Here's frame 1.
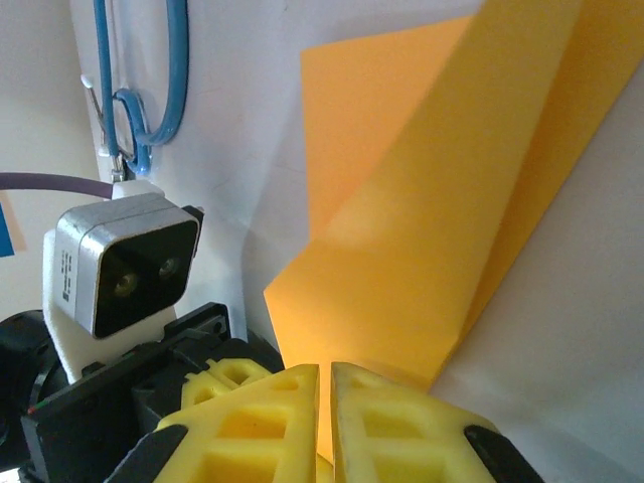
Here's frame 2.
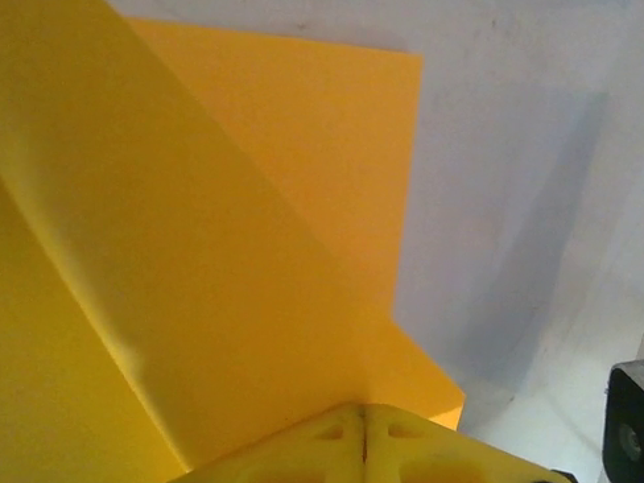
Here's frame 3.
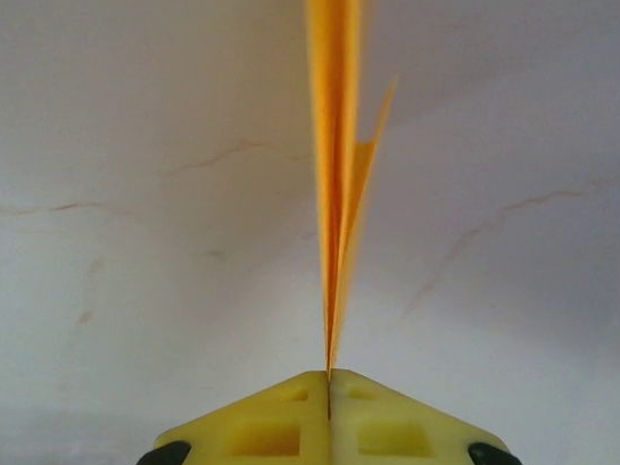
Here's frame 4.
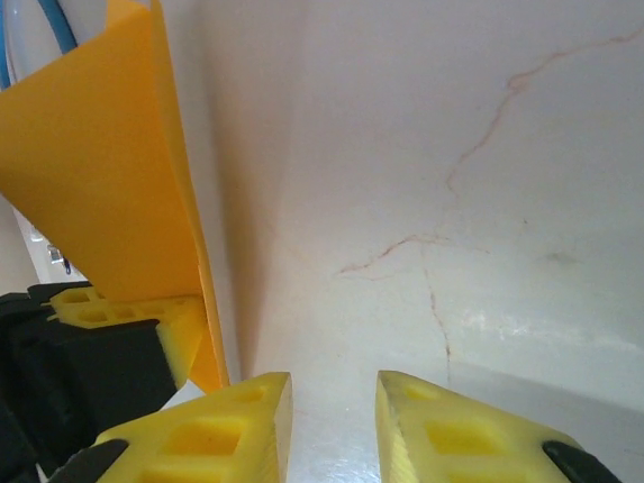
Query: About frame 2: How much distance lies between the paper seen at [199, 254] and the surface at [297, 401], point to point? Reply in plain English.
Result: Somewhere around 30 millimeters.
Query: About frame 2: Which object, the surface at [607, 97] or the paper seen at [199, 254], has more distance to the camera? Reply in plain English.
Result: It would be the surface at [607, 97].
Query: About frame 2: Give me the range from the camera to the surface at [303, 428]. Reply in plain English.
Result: It's roughly 81 millimeters from the lens.
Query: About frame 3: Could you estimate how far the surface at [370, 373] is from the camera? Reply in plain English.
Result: Depth: 194 millimeters.
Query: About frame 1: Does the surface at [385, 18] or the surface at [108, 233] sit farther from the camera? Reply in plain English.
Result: The surface at [108, 233], it's more distant.
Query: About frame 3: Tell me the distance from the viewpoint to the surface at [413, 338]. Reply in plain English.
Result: I'd say 204 millimeters.
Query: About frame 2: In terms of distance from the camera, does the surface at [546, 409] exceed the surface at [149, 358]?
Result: Yes
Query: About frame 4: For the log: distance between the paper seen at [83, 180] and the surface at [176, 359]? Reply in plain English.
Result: The distance is about 79 millimeters.
